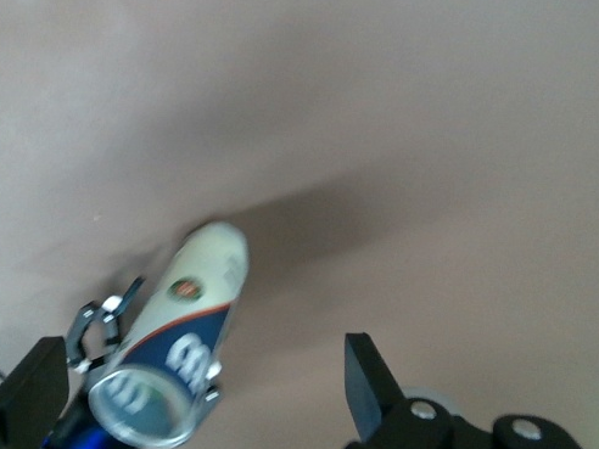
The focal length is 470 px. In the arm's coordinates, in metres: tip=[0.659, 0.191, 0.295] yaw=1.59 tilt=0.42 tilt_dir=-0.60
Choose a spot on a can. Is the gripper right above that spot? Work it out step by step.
Can: at (180, 344)
Going straight down, the gripper lands at: (302, 97)
Gap right in the image ≈ -0.064 m
Gap up in the image ≈ -0.142 m
Image right, in the arm's axes = (cos(yaw), sin(yaw)) = (cos(1.59), sin(1.59)) = (-0.019, 1.000)
Image up, in the arm's axes = (-sin(yaw), cos(yaw)) = (-1.000, -0.019)
Move = gap right × image right + gap up × image up = -0.064 × (-0.019, 1.000) + (-0.142) × (-1.000, -0.019) = (0.143, -0.061) m
Goal = tip + move = (0.659, 0.191) + (0.143, -0.061) = (0.802, 0.130) m
Distance to move = √(0.143² + (-0.061)²) = 0.155 m
Lined up (within 0.02 m)? 0.155 ≥ 0.02, so no
